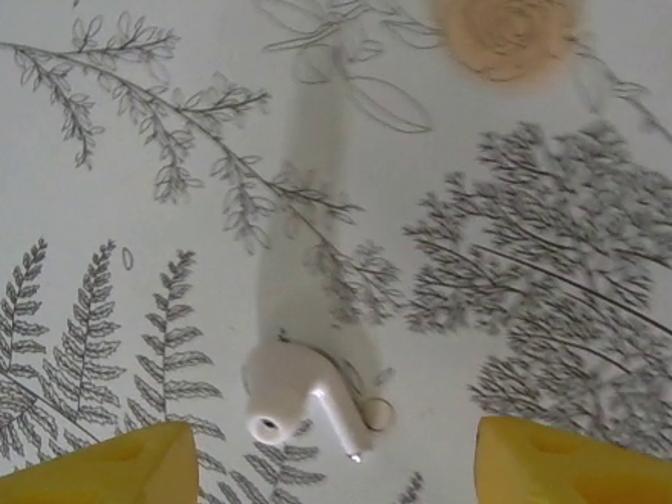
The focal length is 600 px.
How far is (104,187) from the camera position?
0.462ft

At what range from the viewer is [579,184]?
125 mm

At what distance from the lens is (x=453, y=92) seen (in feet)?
0.42

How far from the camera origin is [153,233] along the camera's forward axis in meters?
0.14

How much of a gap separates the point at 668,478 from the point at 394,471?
0.07m

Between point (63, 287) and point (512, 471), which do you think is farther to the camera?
point (63, 287)

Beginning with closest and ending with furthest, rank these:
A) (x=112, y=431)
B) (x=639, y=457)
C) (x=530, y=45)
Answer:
(x=639, y=457), (x=530, y=45), (x=112, y=431)

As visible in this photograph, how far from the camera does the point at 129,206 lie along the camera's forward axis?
0.460 ft

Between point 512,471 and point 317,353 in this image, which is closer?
point 512,471

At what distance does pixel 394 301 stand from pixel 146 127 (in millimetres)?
70

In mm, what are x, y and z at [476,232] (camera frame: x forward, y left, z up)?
(129, -30, 4)

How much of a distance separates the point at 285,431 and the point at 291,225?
4.4 centimetres

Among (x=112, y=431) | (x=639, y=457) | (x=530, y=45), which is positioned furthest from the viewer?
(x=112, y=431)

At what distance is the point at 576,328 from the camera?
0.416 ft

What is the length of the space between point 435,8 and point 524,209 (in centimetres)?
4.7

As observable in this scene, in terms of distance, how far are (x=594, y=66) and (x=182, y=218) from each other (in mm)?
96

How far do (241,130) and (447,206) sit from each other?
4.9cm

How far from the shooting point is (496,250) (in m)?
0.13

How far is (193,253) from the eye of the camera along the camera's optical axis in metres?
0.14

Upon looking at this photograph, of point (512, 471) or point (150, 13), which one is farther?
point (150, 13)

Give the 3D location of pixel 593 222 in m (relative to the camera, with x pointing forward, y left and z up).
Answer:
(0.125, -0.054, 0.006)

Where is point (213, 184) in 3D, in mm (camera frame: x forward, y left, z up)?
(137, 28, 16)

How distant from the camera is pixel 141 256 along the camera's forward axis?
141 millimetres
